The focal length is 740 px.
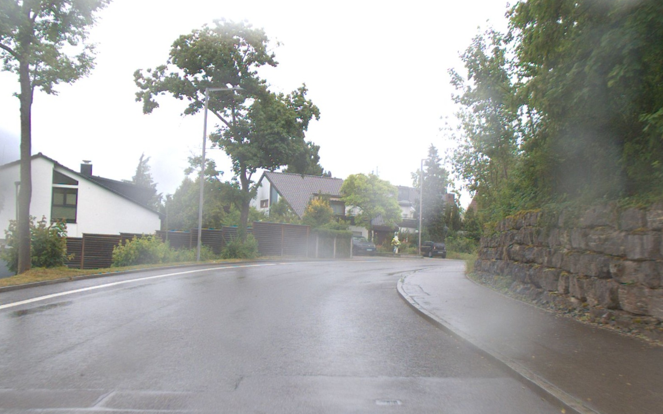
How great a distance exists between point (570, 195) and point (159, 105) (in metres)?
28.8

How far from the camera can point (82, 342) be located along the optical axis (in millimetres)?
10006

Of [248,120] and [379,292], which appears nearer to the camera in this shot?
[379,292]

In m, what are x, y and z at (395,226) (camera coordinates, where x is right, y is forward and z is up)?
(5.84, 67.18, -1.69)

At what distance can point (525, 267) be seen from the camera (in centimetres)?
1777

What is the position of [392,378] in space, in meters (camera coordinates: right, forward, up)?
(0.64, 7.68, -1.72)

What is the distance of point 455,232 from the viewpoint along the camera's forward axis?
3108 inches

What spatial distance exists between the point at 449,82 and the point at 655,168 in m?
14.8

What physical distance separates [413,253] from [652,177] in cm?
4997

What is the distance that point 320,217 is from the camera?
2273 inches

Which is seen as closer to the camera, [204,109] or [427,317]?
[427,317]

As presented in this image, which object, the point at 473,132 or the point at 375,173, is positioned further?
the point at 375,173

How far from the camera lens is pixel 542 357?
852 centimetres

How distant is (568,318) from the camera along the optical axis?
12158mm

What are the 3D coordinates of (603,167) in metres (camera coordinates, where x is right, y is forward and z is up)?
(5.62, 15.20, 0.79)

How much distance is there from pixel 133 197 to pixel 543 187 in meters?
37.8

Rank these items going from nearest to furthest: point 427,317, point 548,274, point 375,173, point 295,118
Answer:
point 427,317 < point 548,274 < point 295,118 < point 375,173

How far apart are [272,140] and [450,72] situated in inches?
568

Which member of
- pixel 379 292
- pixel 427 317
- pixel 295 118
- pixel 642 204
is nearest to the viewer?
pixel 642 204

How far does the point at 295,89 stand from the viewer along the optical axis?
42.0 meters

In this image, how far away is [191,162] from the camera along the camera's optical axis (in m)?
40.9

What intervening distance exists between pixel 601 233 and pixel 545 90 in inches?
107

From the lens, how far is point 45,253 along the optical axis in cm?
2274
